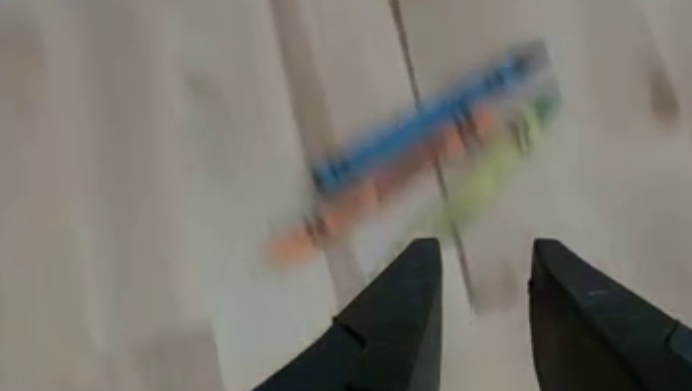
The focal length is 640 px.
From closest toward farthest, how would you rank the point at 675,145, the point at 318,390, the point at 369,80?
the point at 318,390 < the point at 675,145 < the point at 369,80

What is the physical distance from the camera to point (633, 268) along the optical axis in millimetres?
202

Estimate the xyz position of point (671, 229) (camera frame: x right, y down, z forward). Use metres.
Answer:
(0.107, 0.011, 0.201)

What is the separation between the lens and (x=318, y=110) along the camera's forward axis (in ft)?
0.765

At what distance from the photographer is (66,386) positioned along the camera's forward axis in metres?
0.237

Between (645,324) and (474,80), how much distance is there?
0.161 m

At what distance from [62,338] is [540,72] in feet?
0.622

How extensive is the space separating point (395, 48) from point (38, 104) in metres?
0.135

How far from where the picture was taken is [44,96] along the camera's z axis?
0.257 meters

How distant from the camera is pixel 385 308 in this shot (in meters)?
0.079

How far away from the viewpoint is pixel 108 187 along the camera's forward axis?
0.245 m

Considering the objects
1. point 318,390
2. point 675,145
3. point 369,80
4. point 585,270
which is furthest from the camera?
point 369,80

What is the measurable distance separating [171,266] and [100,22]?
0.098m

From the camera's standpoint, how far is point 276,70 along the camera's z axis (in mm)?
239

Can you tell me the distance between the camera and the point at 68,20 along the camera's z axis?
10.23 inches

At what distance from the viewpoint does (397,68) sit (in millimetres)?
229

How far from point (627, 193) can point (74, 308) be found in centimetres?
19.4

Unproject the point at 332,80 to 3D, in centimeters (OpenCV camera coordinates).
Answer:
(-0.4, -4.1, 23.4)

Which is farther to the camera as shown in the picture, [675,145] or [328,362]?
[675,145]

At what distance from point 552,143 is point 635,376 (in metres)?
0.159

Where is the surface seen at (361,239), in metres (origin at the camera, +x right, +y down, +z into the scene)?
(0.006, 0.015, 0.222)

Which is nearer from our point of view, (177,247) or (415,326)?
(415,326)

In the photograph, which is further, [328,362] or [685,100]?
[685,100]
